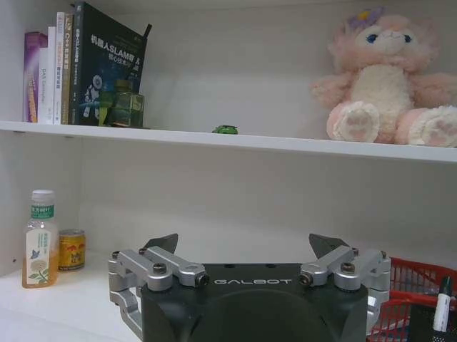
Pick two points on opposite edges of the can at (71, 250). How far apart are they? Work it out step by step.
Physical size ≈ 9.5 cm
Endpoints: (71, 270), (72, 230)
Size in the image = √((72 - 71)² + (270 - 230)²) = 40 px
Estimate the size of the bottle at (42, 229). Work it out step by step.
Physical size ≈ 20.5 cm
Endpoints: (38, 287), (45, 190)
Size in the image = √((45 - 38)² + (287 - 190)²) = 97 px
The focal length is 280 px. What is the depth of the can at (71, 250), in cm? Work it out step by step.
Distance = focal length · physical size / size in the image = 280 · 9.5 / 40 = 66.5 cm
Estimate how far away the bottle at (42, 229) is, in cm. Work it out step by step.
Distance = focal length · physical size / size in the image = 280 · 20.5 / 97 = 59.2 cm
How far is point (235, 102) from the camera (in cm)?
68.2
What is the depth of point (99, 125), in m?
0.64
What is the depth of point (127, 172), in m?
0.77
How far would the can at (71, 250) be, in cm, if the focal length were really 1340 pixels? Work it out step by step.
Distance = focal length · physical size / size in the image = 1340 · 9.5 / 40 = 318.2 cm
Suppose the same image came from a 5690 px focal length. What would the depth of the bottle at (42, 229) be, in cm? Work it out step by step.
Distance = focal length · physical size / size in the image = 5690 · 20.5 / 97 = 1202.5 cm
